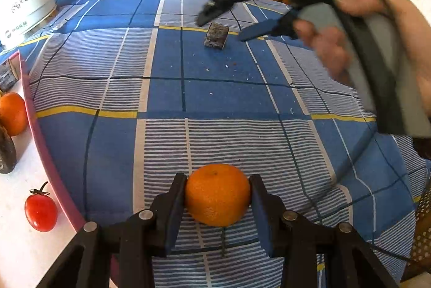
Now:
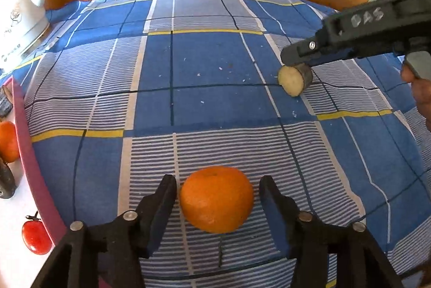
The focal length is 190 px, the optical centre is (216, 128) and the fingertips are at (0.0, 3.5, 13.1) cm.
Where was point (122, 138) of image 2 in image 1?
[135, 119]
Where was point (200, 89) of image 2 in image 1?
[208, 82]
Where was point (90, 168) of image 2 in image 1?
[103, 145]
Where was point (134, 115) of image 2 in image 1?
[147, 99]
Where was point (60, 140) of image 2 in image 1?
[71, 116]
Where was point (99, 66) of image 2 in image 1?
[110, 51]
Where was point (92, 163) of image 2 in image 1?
[105, 141]
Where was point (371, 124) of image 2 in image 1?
[358, 128]
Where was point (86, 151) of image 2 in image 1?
[99, 129]
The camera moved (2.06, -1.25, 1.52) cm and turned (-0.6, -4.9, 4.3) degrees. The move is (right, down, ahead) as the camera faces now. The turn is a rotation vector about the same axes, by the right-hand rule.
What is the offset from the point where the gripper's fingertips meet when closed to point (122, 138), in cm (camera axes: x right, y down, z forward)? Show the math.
Match in image 1: (135, 119)
Lens distortion: too large to triangulate
Depth ≈ 13.9 cm
Right of the camera ≈ -7.6 cm
Down from the camera ≈ 0.8 cm
From the fingertips = (right, down, depth) - fingertips = (-7.6, 0.8, 13.9) - (0.0, 3.5, 13.1) = (-7.6, -2.7, 0.8) cm
Would the fingertips close on that exact spot? no
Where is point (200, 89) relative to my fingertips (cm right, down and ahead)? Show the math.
Match in image 1: (208, 82)
Lens distortion: small
Corrected for the turn = (208, 82) rotated by (0.6, 4.9, -4.3) degrees = (221, 80)
Shift in x = 221 - 200 = 21 px
Pixels from centre = 221 - 216 = 5 px
Depth = (focal length · move right - pixels from centre · move ahead) / shift = (190 · 2.06 - 5 · 1.52) / 21 = (391.4 - 7.6) / 21 = 383.8 / 21 = 18.3 cm
Right of the camera = (x - centre x) · depth / focal length = (200 - 216) · 18.3 / 190 = -1.5 cm
Down from the camera = (y - centre y) · depth / focal length = (89 - 128) · 18.3 / 190 = -3.8 cm
From the fingertips = (right, down, depth) - fingertips = (-1.5, -3.8, 18.3) - (0.0, 3.5, 13.1) = (-1.5, -7.3, 5.2) cm
Would the fingertips close on that exact spot? no
